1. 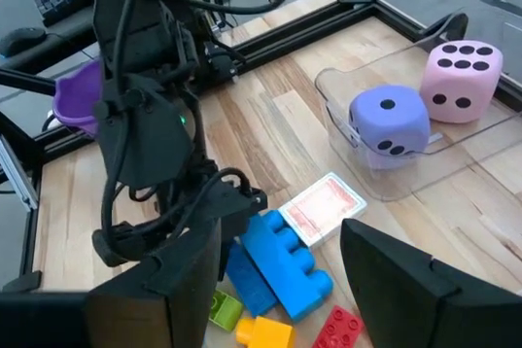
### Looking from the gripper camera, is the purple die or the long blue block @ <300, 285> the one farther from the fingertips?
the purple die

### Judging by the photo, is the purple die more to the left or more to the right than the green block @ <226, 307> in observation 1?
right

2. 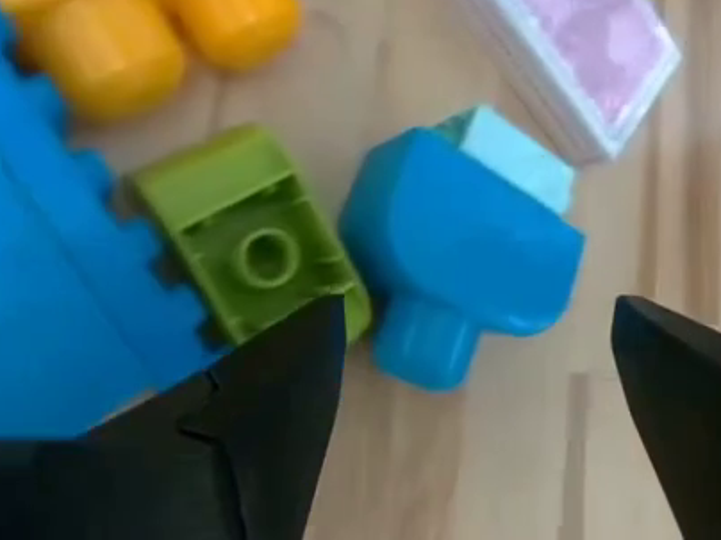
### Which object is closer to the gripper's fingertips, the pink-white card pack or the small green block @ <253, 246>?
the small green block

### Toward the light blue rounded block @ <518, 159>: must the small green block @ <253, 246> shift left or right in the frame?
right

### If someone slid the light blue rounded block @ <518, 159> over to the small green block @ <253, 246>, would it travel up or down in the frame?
down

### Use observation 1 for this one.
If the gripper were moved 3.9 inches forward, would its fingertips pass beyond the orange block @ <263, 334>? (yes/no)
no

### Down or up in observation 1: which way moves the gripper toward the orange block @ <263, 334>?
down

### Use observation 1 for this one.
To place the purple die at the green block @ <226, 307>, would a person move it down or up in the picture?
down

